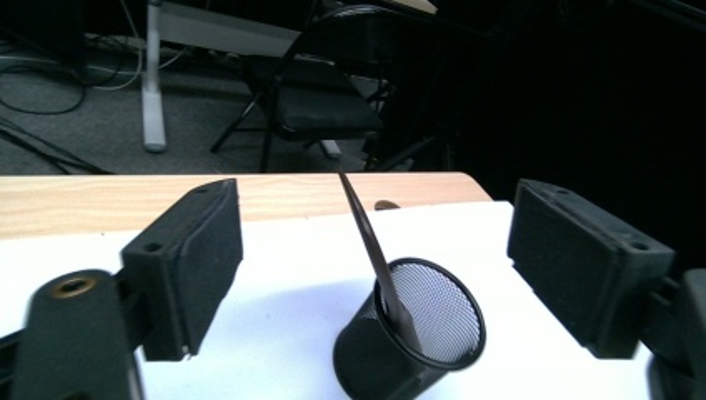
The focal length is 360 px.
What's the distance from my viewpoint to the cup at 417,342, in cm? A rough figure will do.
About 25 cm.
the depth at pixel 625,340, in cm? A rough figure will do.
About 7 cm.
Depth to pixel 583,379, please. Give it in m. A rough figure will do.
About 0.40 m.
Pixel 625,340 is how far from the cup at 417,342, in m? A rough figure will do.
About 0.19 m.
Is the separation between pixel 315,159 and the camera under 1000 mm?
No.
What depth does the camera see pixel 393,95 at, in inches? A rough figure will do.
About 49 in.
